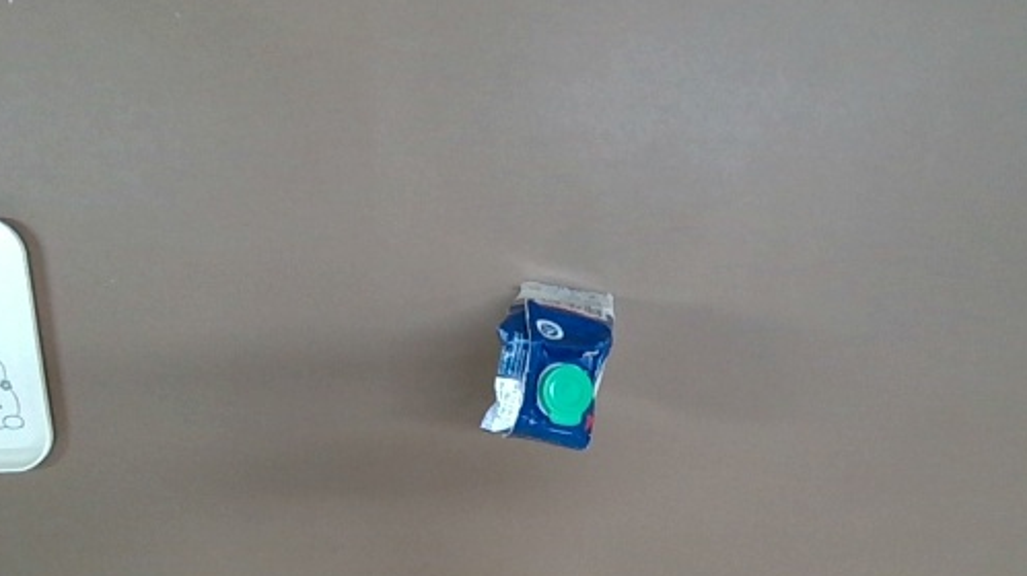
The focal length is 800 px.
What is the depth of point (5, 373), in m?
0.673
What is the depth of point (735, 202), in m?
0.635
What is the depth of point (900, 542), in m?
0.680
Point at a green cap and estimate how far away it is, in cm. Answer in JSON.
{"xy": [567, 391], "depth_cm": 45.6}
